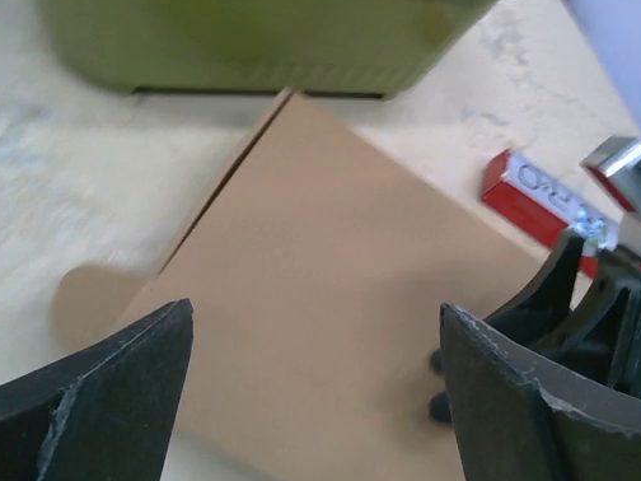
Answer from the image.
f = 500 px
In the real scene, the spot at (x=620, y=115) and the spot at (x=608, y=186) are separated by 0.541 metres, point to point.
Between the spot at (x=397, y=470) and the spot at (x=608, y=186), the one lying at greater depth is the spot at (x=397, y=470).
Comparing how far the spot at (x=534, y=29) and the spot at (x=238, y=451) are from the camera, the farther is the spot at (x=534, y=29).
Comparing the spot at (x=52, y=12) and the spot at (x=620, y=115), the more distant object is the spot at (x=620, y=115).
The vector from the spot at (x=397, y=470) to the spot at (x=469, y=148) has a length of 0.344 metres.
